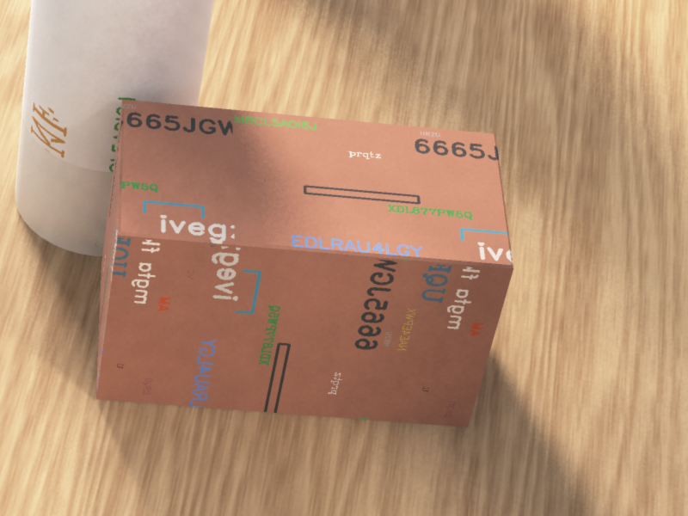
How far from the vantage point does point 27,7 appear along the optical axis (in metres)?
0.947

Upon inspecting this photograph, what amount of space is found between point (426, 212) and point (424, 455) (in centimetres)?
8.5

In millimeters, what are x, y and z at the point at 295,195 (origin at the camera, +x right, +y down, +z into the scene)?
(-16, -20, 778)

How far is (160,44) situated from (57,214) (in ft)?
0.279

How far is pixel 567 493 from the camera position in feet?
2.652

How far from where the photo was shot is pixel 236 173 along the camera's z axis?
781 millimetres

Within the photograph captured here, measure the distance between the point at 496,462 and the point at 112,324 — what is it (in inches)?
5.42

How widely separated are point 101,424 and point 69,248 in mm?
82

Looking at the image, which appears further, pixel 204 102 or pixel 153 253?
pixel 204 102

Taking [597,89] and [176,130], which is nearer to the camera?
[176,130]

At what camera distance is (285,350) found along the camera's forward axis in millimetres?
792

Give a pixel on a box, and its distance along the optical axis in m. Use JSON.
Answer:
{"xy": [300, 265], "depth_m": 0.765}

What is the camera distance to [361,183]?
0.787m

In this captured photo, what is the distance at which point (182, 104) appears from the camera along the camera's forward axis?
2.694 feet

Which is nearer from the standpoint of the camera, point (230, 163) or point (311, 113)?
point (230, 163)

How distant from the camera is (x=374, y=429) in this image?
2.674ft

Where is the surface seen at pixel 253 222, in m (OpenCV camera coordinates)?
(-0.029, -0.011, 0.765)

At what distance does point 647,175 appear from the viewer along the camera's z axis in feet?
3.062
